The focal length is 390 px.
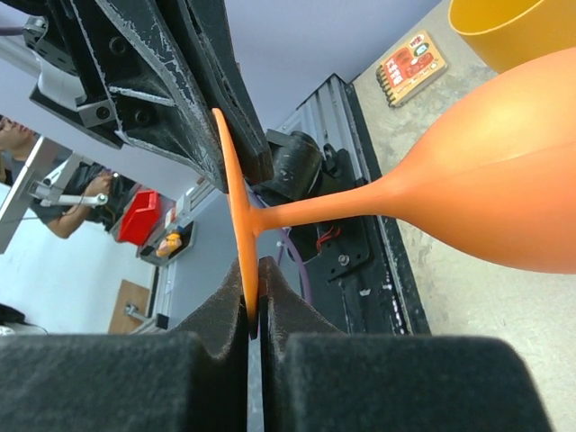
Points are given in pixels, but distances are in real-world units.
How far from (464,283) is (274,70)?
49.5 centimetres

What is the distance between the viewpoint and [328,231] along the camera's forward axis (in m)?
0.528

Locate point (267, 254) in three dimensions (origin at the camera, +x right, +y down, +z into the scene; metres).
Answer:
(-0.033, 0.060, 0.618)

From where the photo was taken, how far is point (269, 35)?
0.645m

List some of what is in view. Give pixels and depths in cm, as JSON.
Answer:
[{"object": "yellow cup", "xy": [532, 27], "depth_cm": 24.6}]

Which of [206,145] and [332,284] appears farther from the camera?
[332,284]

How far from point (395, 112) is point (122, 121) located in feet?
1.473

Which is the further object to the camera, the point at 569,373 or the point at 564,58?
the point at 569,373

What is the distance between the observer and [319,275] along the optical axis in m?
0.511

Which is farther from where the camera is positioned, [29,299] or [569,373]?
[29,299]

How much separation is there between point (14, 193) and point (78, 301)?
194.0cm

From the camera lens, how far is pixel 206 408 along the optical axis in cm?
4.1

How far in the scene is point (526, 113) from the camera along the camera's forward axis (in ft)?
0.365

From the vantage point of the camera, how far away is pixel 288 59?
682 mm

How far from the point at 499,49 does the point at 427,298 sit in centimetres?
22.9

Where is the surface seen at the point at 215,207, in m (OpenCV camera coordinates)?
(-0.162, -0.019, 0.857)

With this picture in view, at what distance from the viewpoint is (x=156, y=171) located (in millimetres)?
1032

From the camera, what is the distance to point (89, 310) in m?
2.734
